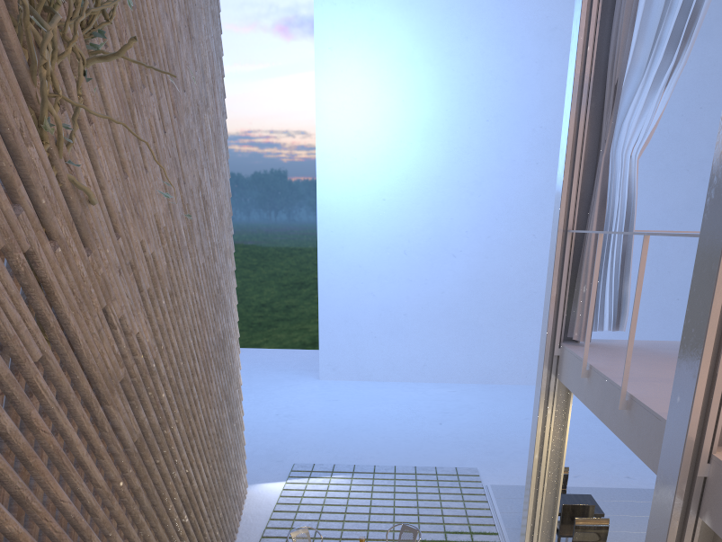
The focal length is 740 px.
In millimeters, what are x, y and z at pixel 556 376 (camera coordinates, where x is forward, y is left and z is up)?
(3612, -938, -477)

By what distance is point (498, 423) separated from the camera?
305 inches

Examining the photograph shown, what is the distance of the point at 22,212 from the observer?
1490 mm

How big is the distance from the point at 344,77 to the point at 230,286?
204 inches

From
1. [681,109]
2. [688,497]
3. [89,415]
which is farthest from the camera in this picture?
[681,109]

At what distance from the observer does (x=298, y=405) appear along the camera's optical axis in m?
8.45

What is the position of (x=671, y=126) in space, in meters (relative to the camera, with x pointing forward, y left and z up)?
(9.62, -3.58, 1.55)

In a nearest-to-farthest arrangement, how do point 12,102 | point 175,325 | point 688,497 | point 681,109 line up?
point 12,102, point 688,497, point 175,325, point 681,109

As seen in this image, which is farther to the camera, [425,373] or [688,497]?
[425,373]

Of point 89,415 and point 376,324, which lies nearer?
point 89,415

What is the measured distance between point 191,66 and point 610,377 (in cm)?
237

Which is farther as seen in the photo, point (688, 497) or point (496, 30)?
point (496, 30)

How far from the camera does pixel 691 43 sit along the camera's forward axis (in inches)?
140

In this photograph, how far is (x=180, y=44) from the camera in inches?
141

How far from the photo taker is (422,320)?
9873 millimetres

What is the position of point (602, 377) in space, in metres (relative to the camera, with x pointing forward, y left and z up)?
(2.80, -0.90, -0.37)

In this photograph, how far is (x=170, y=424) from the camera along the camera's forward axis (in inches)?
108

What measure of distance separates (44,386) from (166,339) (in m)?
1.31

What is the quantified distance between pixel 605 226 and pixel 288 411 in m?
5.25

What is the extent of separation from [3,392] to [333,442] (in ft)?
18.9

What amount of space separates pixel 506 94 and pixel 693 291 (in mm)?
8131

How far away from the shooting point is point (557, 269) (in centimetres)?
358

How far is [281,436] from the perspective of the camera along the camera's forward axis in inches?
281
